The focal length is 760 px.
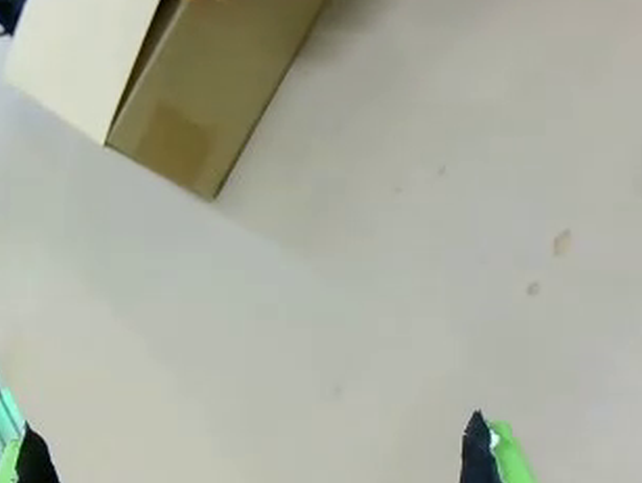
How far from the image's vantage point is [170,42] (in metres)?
0.434

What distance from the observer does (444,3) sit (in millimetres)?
408

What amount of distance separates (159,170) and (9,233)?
296mm

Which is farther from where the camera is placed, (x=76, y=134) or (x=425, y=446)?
(x=76, y=134)

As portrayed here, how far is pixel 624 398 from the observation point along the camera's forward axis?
27.1cm

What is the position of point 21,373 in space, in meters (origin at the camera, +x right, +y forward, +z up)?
(-0.238, 0.571, -0.107)

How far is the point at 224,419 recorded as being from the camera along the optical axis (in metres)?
0.406

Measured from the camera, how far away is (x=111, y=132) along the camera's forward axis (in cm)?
43.3

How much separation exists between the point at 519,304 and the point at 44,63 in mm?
376

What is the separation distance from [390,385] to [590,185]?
0.417 feet

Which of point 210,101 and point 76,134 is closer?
point 210,101

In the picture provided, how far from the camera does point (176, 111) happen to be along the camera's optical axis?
1.489 ft

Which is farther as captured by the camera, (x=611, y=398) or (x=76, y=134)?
(x=76, y=134)

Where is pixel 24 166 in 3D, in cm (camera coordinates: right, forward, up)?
(-29.3, 71.2, 7.4)

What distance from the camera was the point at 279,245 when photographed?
428mm

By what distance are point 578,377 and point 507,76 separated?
0.506ft

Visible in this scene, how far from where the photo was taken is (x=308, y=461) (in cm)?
35.9

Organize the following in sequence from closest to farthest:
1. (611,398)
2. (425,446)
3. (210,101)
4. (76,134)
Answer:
(611,398) → (425,446) → (210,101) → (76,134)

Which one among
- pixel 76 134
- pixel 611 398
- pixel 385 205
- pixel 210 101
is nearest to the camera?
pixel 611 398

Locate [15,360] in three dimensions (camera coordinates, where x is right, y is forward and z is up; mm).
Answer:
(-249, 585, -100)

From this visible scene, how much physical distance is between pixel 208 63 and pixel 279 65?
1.92 inches

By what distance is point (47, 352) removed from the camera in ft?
1.820

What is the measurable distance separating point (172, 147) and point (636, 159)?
276 mm
